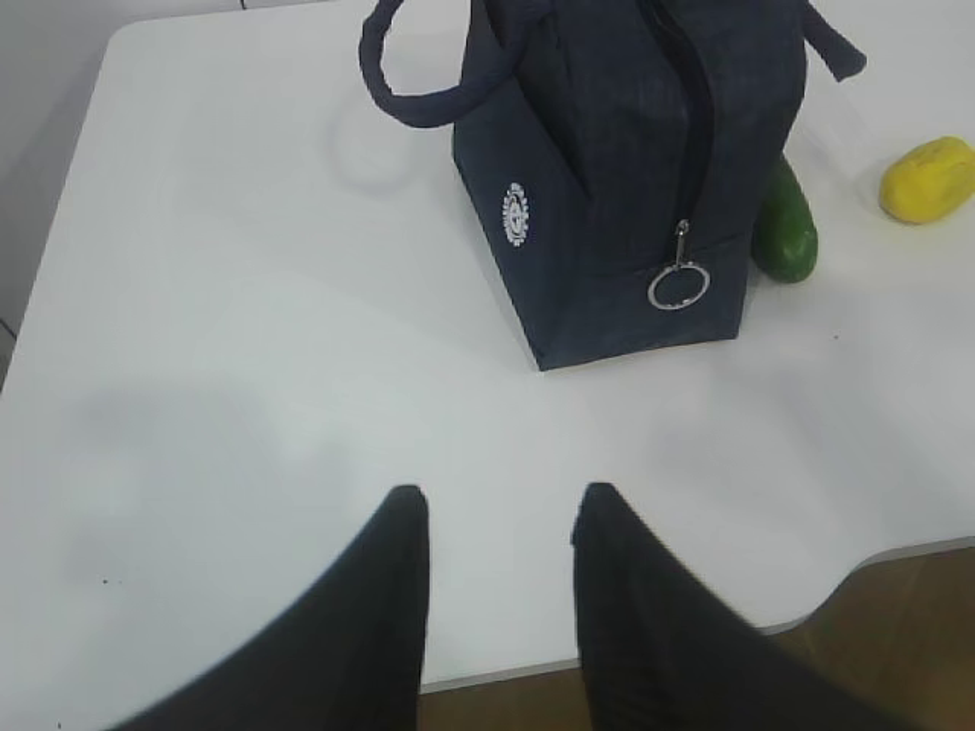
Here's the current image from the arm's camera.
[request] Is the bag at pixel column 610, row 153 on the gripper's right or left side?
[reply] right
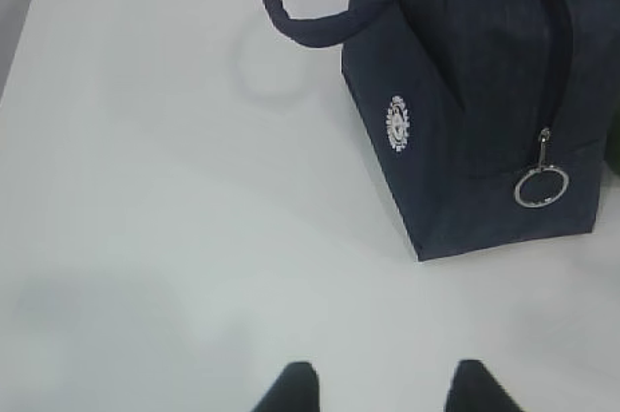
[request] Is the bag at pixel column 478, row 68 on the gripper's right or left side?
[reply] right
